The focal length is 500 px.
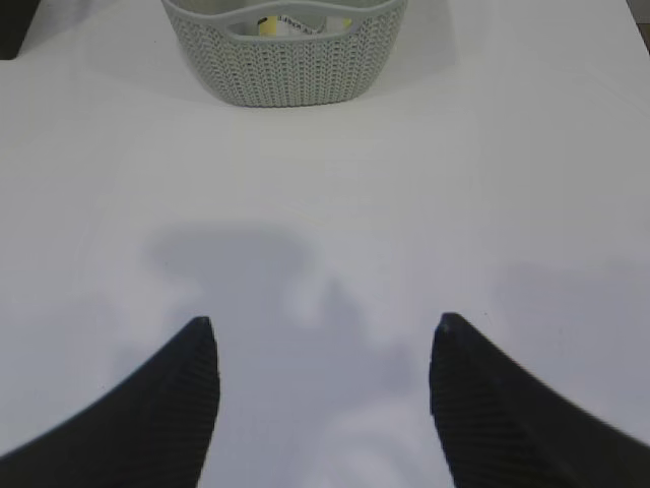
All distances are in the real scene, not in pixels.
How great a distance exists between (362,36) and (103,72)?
0.666 feet

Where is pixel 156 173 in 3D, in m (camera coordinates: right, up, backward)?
(-0.114, 0.034, -0.334)

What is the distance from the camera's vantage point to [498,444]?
81 millimetres

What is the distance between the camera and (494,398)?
0.271 feet

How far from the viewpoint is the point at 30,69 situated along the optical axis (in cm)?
37.3

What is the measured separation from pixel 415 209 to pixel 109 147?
0.212 m

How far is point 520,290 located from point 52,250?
0.937ft

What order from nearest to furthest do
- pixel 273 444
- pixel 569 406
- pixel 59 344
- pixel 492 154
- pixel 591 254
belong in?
pixel 569 406 < pixel 273 444 < pixel 59 344 < pixel 591 254 < pixel 492 154

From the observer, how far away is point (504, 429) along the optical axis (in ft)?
0.257

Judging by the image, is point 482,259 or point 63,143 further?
point 63,143

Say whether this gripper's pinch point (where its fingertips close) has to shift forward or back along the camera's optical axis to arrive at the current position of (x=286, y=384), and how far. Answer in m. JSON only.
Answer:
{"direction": "forward", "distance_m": 0.154}

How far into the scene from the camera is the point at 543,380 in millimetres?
278

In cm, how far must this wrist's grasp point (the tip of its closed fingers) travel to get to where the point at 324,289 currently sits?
17.9

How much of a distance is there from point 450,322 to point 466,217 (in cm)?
22.2

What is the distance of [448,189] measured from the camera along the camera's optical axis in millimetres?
331

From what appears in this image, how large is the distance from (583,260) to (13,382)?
0.336 metres

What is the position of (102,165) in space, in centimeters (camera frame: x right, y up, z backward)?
(-15.1, 4.0, -33.7)

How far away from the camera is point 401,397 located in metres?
0.273

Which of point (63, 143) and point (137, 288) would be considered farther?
point (63, 143)

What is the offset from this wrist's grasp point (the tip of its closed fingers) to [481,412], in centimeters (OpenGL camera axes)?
(2.8, -0.7, 3.3)

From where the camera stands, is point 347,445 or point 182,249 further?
point 182,249

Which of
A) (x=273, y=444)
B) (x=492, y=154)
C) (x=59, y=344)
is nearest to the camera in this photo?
(x=273, y=444)

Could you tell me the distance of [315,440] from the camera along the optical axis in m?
0.263

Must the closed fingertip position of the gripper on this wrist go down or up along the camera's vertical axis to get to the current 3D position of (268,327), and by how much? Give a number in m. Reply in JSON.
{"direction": "down", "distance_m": 0.034}

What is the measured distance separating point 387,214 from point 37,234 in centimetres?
22.0

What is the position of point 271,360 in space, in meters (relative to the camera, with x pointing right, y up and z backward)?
(-0.031, -0.076, -0.281)

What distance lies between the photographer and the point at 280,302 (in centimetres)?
29.6
